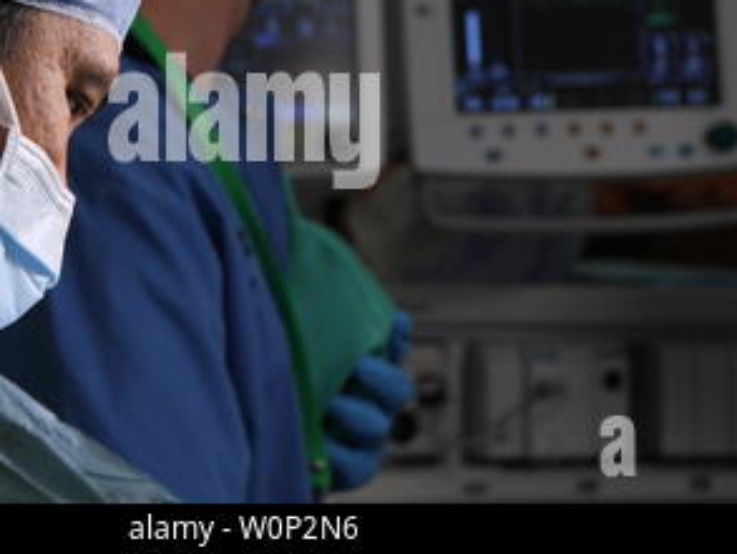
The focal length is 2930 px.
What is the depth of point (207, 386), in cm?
199.9
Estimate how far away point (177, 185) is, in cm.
204.7
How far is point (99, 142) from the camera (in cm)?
202.0
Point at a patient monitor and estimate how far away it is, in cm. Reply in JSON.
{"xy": [589, 28], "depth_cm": 304.2}
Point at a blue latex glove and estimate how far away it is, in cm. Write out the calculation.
Position in the image: (368, 409)
Edges: (338, 487), (406, 313)
Span in pixels = √((406 - 338)² + (487 - 313)²) = 187 px
Physical span ≈ 15.1 cm
Distance = focal length · physical span / span in pixels = 2930 · 15.1 / 187 = 236.6 cm
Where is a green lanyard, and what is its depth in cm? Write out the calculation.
Position in the image: (257, 248)
Edges: (147, 21), (328, 489)
Span in pixels = √((328 - 147)² + (489 - 21)²) = 502 px
Physical span ≈ 36.6 cm
Distance = focal length · physical span / span in pixels = 2930 · 36.6 / 502 = 213.6 cm
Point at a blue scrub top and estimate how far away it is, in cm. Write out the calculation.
Position in the image: (169, 326)
Edges: (124, 59), (225, 497)
Span in pixels = √((225 - 124)² + (497 - 59)²) = 449 px
Physical span ≈ 30.6 cm
Distance = focal length · physical span / span in pixels = 2930 · 30.6 / 449 = 199.7 cm
